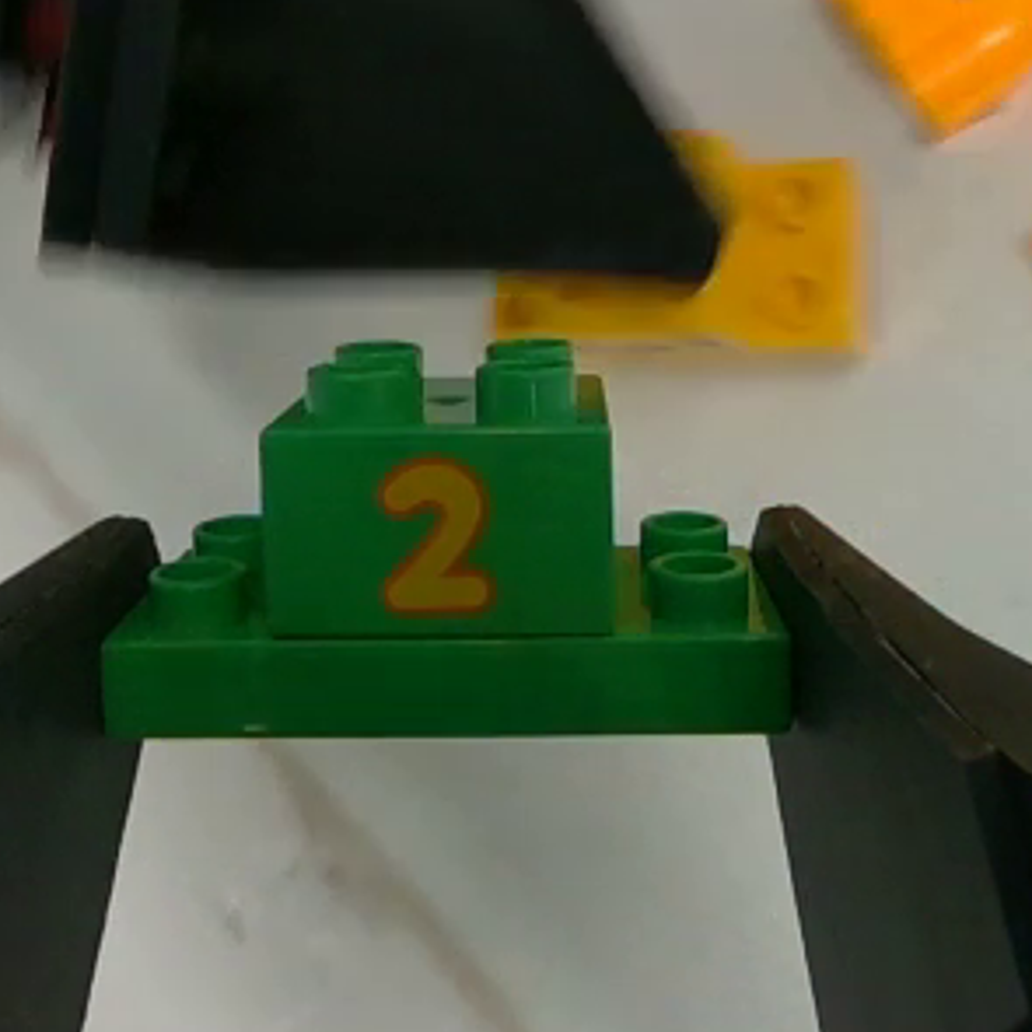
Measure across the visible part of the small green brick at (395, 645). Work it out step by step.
Physical span ≈ 6.1 cm
Endpoints: (102, 649), (784, 640)
Span in pixels = √((784 - 102)² + (649 - 640)²) = 682 px
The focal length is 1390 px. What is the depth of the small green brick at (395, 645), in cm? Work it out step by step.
Distance = focal length × physical span / span in pixels = 1390 × 6.1 / 682 = 12.4 cm
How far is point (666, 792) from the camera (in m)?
0.244
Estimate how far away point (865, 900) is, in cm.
10.2
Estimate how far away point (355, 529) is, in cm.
12.4
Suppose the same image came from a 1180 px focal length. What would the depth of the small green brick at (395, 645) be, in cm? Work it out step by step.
Distance = focal length × physical span / span in pixels = 1180 × 6.1 / 682 = 10.6 cm
